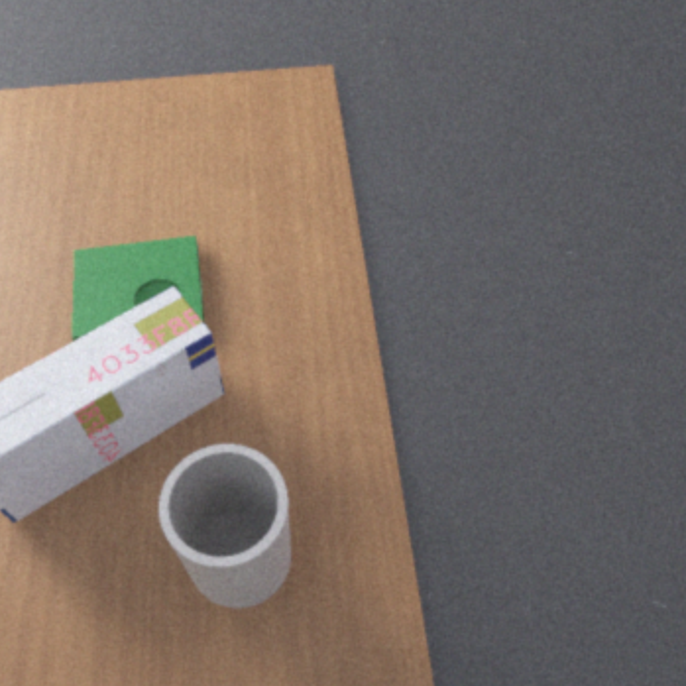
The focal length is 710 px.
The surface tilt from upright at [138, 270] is 90°.
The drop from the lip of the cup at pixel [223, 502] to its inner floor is 69 mm.
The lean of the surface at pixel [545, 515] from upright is 90°.
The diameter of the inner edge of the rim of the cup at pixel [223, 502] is 44 mm.
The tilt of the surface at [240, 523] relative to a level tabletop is 1°.
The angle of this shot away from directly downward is 34°.
